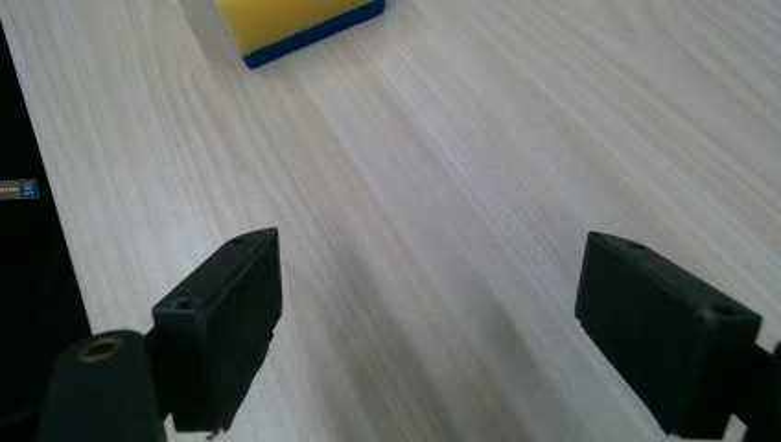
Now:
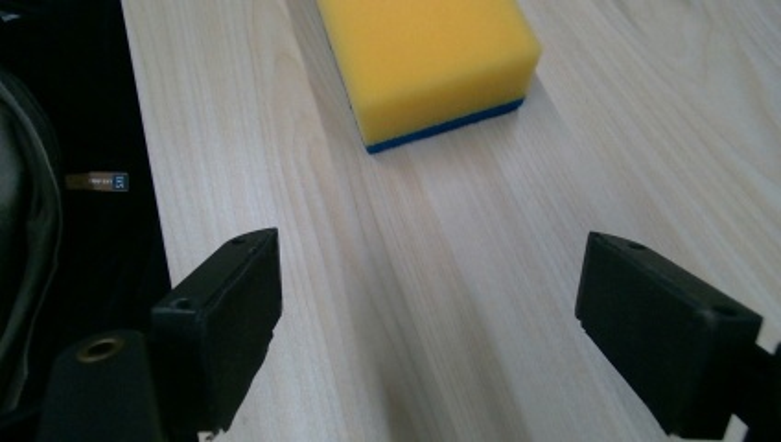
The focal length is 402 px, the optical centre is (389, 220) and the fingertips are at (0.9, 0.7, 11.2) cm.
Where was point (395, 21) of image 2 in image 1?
out of view
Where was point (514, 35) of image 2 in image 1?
out of view
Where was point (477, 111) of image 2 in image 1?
[344, 11]
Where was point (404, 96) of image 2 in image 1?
out of view
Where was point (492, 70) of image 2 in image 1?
out of view
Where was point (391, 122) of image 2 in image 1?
[260, 25]
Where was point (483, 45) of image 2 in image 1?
out of view
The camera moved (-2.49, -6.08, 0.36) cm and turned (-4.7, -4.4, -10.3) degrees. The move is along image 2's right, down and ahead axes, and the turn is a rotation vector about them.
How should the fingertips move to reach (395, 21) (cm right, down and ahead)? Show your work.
Same point in image 1: out of view, so can't triangulate
Depth ~ 14.6 cm
Right of the camera = (x - centre x) * depth / focal length = (395 - 389) * 14.6 / 402 = 0.2 cm
Down from the camera = (y - centre y) * depth / focal length = (21 - 220) * 14.6 / 402 = -7.2 cm
Offset = (right, down, depth) - fingertips = (0.2, -7.2, 14.6) - (0.9, 0.7, 11.2) = (-0.7, -7.9, 3.4) cm
Would closing now pinch that exact spot? no
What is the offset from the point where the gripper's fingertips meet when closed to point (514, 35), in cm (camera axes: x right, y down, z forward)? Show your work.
Same point in image 1: out of view, so can't triangulate
Depth ~ 14.2 cm
Right of the camera = (x - centre x) * depth / focal length = (514 - 389) * 14.2 / 402 = 4.4 cm
Down from the camera = (y - centre y) * depth / focal length = (35 - 220) * 14.2 / 402 = -6.5 cm
Offset = (right, down, depth) - fingertips = (4.4, -6.5, 14.2) - (0.9, 0.7, 11.2) = (3.5, -7.2, 3.0) cm
Would closing now pinch that exact spot? no
